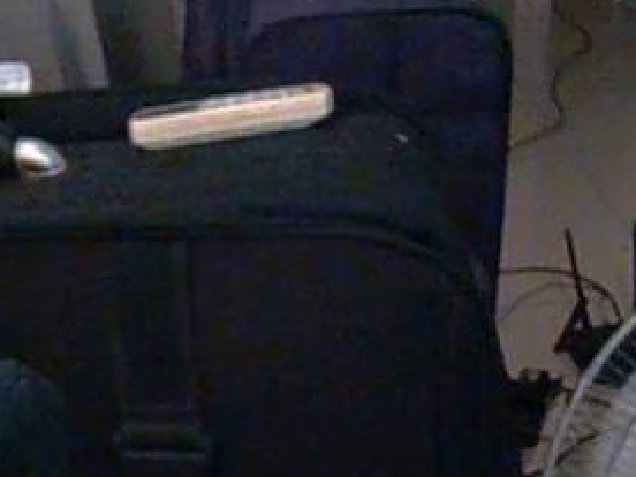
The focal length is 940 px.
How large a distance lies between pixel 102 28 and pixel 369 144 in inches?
12.22

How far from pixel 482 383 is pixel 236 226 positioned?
166mm

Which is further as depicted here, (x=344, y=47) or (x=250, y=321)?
(x=344, y=47)

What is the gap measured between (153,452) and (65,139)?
20.8 centimetres

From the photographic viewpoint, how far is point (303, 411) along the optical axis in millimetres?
508

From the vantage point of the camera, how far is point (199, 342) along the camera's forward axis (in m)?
0.490

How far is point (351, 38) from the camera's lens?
667 mm

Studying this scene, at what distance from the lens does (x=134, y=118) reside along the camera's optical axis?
1.850 feet

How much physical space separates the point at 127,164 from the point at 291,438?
0.587 ft

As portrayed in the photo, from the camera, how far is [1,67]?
676 mm

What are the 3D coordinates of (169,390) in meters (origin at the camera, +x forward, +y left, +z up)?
(0.500, 0.080, -0.082)

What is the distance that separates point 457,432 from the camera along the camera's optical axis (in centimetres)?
52.5

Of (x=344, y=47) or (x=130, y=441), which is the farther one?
(x=344, y=47)

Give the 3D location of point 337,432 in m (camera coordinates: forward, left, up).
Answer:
(0.515, -0.011, -0.108)

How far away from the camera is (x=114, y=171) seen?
52.3 centimetres

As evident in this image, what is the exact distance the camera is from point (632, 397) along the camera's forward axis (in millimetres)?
607

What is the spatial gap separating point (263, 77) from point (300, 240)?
23.2 cm

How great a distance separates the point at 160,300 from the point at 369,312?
0.109m

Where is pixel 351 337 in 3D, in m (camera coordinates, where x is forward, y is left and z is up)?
(0.493, -0.017, -0.053)

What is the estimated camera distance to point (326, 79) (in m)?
0.676
